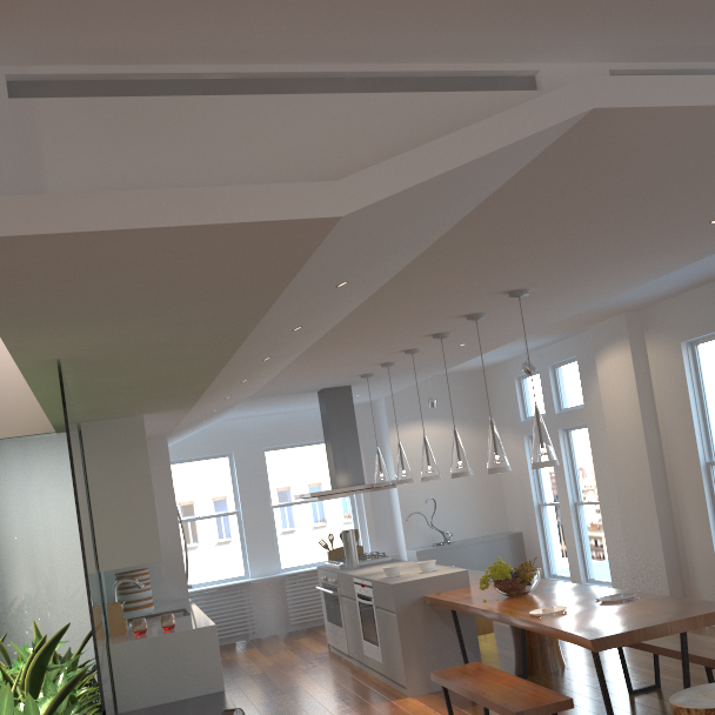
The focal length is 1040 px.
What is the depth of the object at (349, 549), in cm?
950.5
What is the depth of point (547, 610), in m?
5.983
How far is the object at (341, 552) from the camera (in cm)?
1038.8
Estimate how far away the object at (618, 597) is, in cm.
609.9
